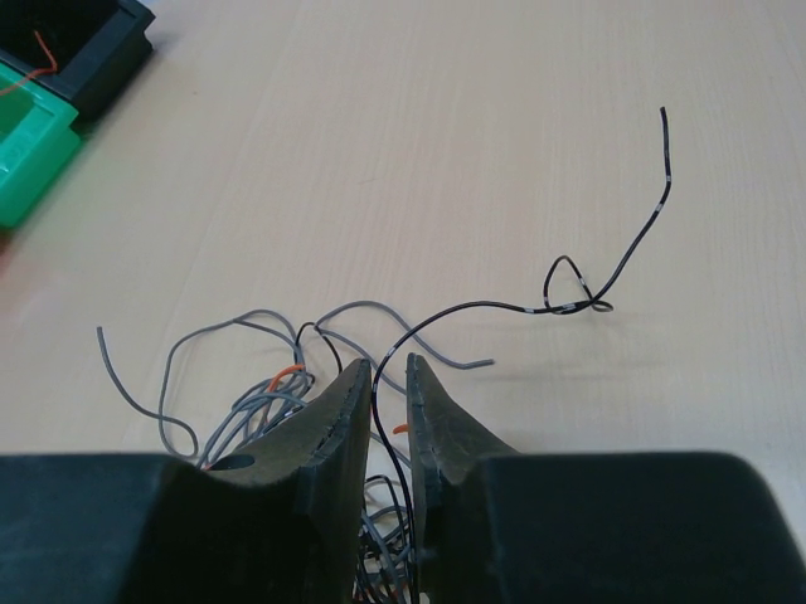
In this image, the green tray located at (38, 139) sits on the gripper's left.
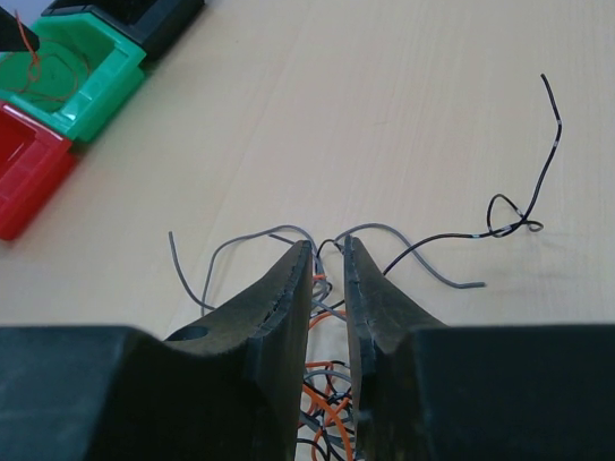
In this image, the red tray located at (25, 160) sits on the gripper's left.
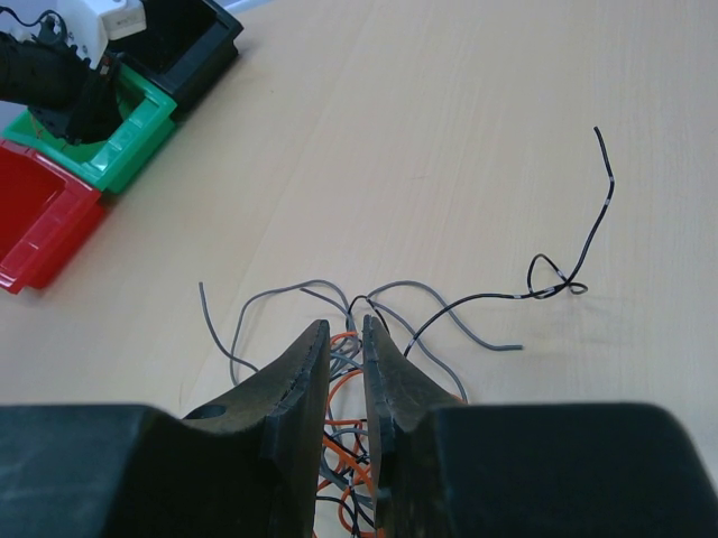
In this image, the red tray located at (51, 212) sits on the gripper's left.
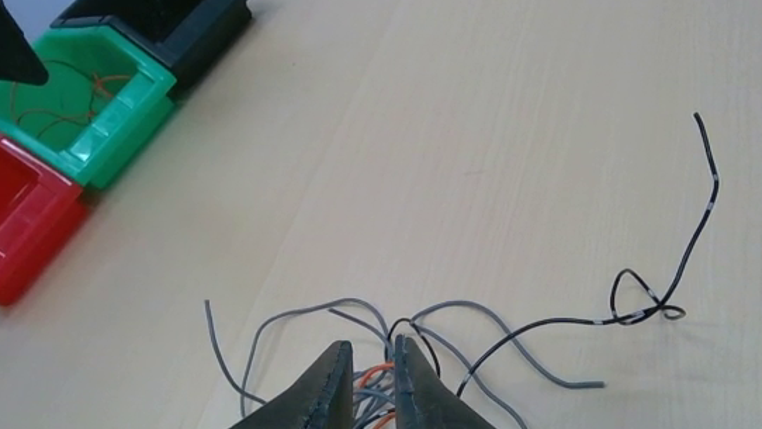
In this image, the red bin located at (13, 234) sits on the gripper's left.
